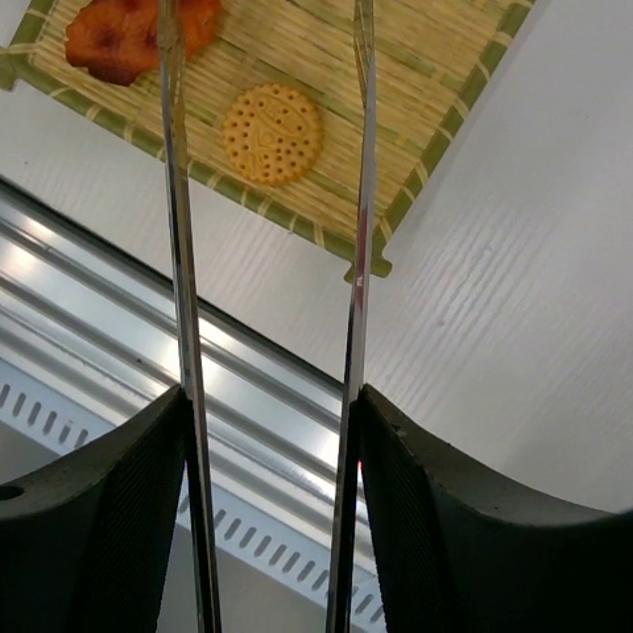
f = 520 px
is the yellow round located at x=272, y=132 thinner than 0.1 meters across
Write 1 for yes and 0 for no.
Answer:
1
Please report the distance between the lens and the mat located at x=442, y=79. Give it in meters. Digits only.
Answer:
0.242
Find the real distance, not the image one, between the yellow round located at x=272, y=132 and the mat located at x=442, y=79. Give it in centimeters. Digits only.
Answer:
8.4
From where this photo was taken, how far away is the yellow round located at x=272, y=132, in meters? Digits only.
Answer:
0.247
